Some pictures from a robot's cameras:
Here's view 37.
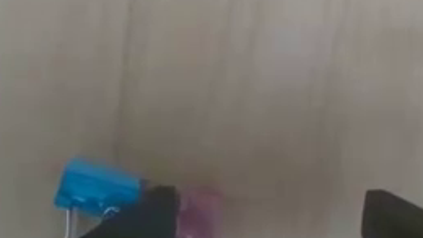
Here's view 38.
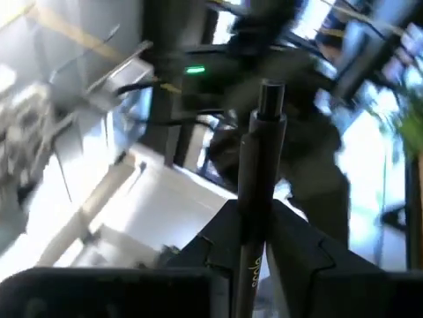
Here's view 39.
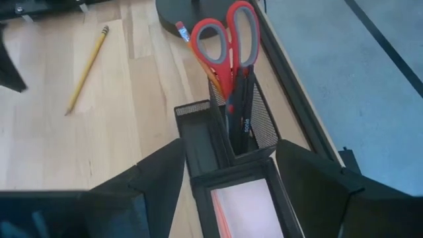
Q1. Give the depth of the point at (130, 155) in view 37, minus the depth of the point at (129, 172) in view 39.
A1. 32 mm

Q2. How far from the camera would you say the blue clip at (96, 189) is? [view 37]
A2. 100 mm

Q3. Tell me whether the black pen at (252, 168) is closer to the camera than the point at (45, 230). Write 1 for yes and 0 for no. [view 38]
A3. 1

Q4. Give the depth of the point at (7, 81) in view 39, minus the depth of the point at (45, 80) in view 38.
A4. -2602 mm

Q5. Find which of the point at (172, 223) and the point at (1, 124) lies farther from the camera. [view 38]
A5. the point at (172, 223)

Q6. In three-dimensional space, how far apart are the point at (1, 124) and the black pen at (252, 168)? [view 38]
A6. 3175 mm

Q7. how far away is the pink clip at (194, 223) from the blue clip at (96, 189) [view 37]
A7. 21 mm

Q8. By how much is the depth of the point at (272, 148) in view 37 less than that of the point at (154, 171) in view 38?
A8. 4798 mm

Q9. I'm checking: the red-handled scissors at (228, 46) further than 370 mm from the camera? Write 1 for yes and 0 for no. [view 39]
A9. 0

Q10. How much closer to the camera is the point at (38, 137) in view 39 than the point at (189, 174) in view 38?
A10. 4761 mm

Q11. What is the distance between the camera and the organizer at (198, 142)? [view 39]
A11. 310 mm

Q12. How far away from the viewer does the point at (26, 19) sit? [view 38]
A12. 2460 mm

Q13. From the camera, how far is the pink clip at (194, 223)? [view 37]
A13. 108 mm

